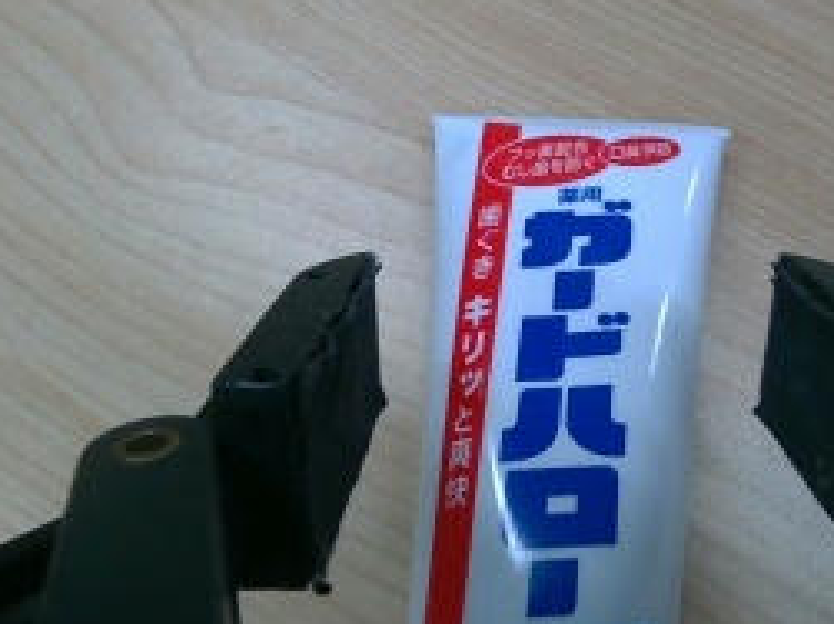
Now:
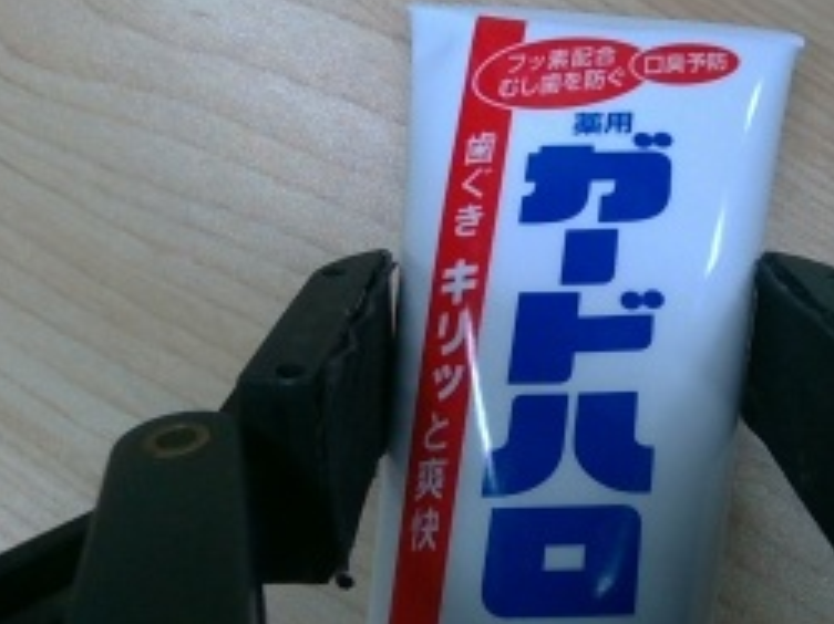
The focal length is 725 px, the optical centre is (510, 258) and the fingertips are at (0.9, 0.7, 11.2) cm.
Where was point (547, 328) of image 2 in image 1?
[543, 342]
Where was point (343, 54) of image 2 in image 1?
[382, 155]
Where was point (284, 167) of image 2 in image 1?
[336, 241]
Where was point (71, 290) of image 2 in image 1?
[169, 341]
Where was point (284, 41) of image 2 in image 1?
[336, 146]
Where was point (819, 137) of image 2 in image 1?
[750, 204]
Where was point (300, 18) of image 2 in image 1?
[348, 129]
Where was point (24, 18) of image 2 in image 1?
[138, 135]
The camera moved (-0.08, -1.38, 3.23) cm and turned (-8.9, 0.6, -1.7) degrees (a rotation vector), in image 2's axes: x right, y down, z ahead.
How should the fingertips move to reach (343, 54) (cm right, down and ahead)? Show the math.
Match in image 1: (382, 155)
Lens distortion: small
Corrected for the turn = (382, 155) rotated by (8.9, -0.6, 1.7) degrees = (374, 32)
Disparity in x = 374 - 343 = 31 px
Pixels from centre = 374 - 510 = -136 px
Depth = (focal length * move right - pixels from centre * move ahead) / disparity = (725 * (-0.08) - (-136) * 3.23) / 31 = (-58 - (-439.28)) / 31 = 381.28 / 31 = 12.3 cm
Right of the camera = (x - centre x) * depth / focal length = (343 - 510) * 12.3 / 725 = -2.8 cm
Down from the camera = (y - centre y) * depth / focal length = (54 - 258) * 12.3 / 725 = -3.5 cm
From the fingertips = (right, down, depth) - fingertips = (-2.8, -3.5, 12.3) - (0.9, 0.7, 11.2) = (-3.7, -4.2, 1.1) cm
Between the fingers? no
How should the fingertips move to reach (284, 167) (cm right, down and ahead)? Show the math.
Match in image 1: (336, 241)
Lens distortion: small
Corrected for the turn = (336, 241) rotated by (8.9, -0.6, 1.7) degrees = (327, 121)
Disparity in y = 121 - 167 = -46 px
Pixels from centre = 121 - 258 = -137 px
Depth = (focal length * move down - pixels from centre * move ahead) / disparity = (725 * (-1.38) - (-137) * 3.23) / (-46) = (-1000.5 - (-442.51)) / (-46) = -557.99 / (-46) = 12.1 cm
Right of the camera = (x - centre x) * depth / focal length = (284 - 510) * 12.1 / 725 = -3.8 cm
Down from the camera = (y - centre y) * depth / focal length = (167 - 258) * 12.1 / 725 = -1.5 cm
From the fingertips = (right, down, depth) - fingertips = (-3.8, -1.5, 12.1) - (0.9, 0.7, 11.2) = (-4.7, -2.2, 0.9) cm
Between the fingers? no
